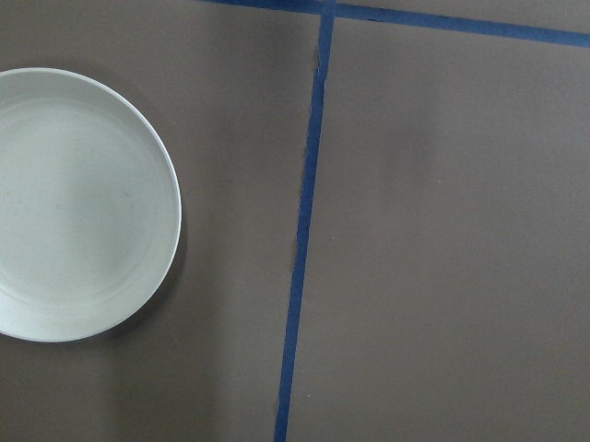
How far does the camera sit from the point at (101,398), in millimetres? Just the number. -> 356
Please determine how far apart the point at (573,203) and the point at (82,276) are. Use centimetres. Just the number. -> 39.8
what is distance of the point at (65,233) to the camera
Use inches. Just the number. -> 13.3
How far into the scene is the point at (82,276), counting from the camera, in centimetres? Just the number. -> 33.9
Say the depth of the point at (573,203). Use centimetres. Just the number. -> 34.3
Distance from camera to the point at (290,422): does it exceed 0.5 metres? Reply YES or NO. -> NO
